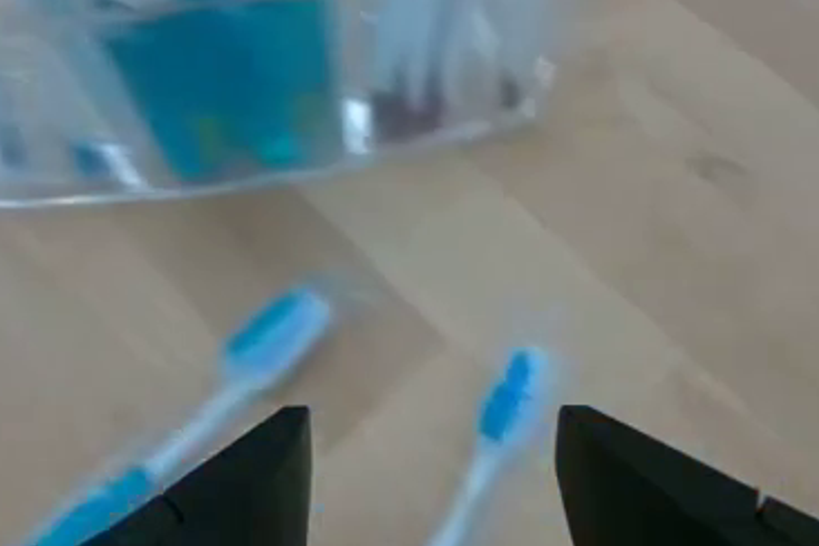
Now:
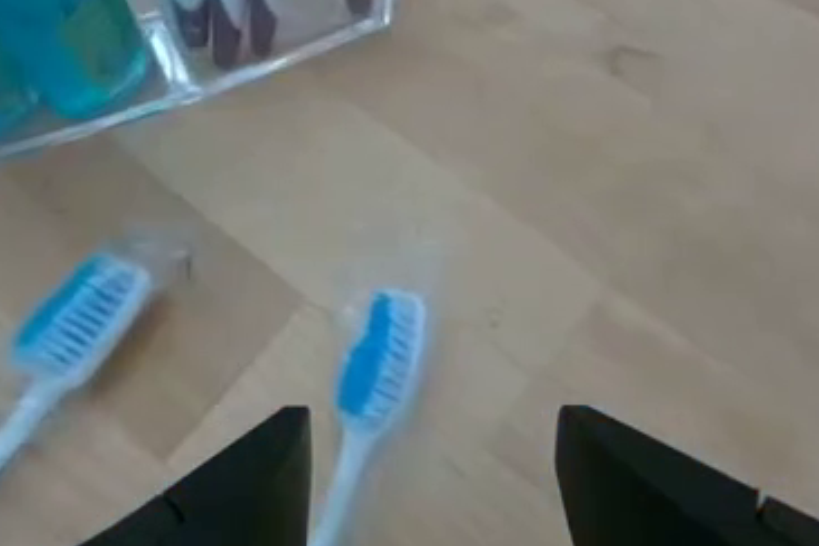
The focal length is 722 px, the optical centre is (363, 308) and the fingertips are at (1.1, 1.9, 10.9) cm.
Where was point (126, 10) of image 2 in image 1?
[329, 88]
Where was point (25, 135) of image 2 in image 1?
[228, 177]
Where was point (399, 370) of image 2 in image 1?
[527, 407]
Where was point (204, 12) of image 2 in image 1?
[392, 95]
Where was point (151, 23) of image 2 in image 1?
[349, 100]
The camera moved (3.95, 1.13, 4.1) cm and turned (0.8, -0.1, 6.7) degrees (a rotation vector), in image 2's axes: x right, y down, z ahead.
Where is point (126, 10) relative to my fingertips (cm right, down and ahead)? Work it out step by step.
Same point in image 1: (329, 88)
Lens distortion: small
With the camera's turn undone = (329, 88) rotated by (-0.8, 0.1, -6.7) degrees = (306, 104)
Shift in x = 306 - 126 = 180 px
Pixels from centre = 306 - 363 = -57 px
Depth = (focal length * move right - pixels from centre * move ahead) / shift = (722 * 3.95 - (-57) * 4.1) / 180 = (2851.9 - (-233.7)) / 180 = 3085.6 / 180 = 17.1 cm
Right of the camera = (x - centre x) * depth / focal length = (126 - 363) * 17.1 / 722 = -5.6 cm
Down from the camera = (y - centre y) * depth / focal length = (10 - 308) * 17.1 / 722 = -7.1 cm
Offset = (right, down, depth) - fingertips = (-5.6, -7.1, 17.1) - (1.1, 1.9, 10.9) = (-6.7, -9.0, 6.2) cm
If I closed now, would that point be between the fingertips? no
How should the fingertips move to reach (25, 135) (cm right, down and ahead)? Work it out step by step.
Same point in image 1: (228, 177)
Lens distortion: small
With the camera's turn undone = (228, 177) rotated by (-0.8, 0.1, -6.7) degrees = (216, 204)
Shift in x = 216 - 25 = 191 px
Pixels from centre = 216 - 363 = -147 px
Depth = (focal length * move right - pixels from centre * move ahead) / shift = (722 * 3.95 - (-147) * 4.1) / 191 = (2851.9 - (-602.7)) / 191 = 3454.6 / 191 = 18.1 cm
Right of the camera = (x - centre x) * depth / focal length = (25 - 363) * 18.1 / 722 = -8.5 cm
Down from the camera = (y - centre y) * depth / focal length = (135 - 308) * 18.1 / 722 = -4.3 cm
Offset = (right, down, depth) - fingertips = (-8.5, -4.3, 18.1) - (1.1, 1.9, 10.9) = (-9.6, -6.2, 7.2) cm
If I closed now, would that point be between the fingertips? no
